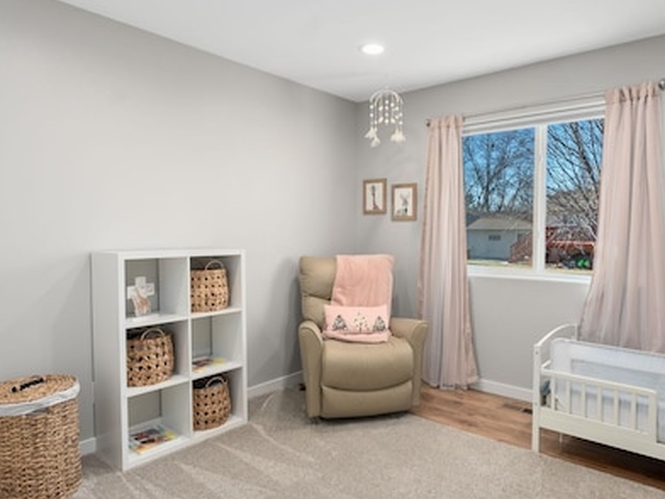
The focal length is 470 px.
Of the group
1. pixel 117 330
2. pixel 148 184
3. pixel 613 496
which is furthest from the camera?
pixel 148 184

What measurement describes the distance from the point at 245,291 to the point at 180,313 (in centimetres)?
50

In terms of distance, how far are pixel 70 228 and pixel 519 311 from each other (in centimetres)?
300

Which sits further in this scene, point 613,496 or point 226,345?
point 226,345

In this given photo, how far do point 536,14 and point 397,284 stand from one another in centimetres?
236

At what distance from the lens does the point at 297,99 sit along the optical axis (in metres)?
3.93

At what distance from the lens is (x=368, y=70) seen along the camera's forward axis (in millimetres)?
3582

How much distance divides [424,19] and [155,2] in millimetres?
1462

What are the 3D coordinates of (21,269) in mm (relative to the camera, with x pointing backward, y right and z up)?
(-2601, -1581, -108)

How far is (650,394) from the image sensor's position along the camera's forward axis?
2.16 meters

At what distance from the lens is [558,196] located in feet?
11.1

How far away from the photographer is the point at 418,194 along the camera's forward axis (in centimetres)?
401

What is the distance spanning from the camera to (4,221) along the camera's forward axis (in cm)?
255

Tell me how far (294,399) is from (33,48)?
2.69 m

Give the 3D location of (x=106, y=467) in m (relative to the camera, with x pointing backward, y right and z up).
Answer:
(-2.65, -1.22, -1.19)

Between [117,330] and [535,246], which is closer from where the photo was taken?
[117,330]

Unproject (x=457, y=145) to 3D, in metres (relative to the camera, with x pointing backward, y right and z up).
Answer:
(-3.71, 1.01, 0.83)

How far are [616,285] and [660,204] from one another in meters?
0.57

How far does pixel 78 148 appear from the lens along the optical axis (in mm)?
2805

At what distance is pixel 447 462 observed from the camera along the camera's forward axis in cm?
252

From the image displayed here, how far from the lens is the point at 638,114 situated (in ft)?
9.17

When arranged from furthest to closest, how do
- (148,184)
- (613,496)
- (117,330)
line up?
(148,184) → (117,330) → (613,496)
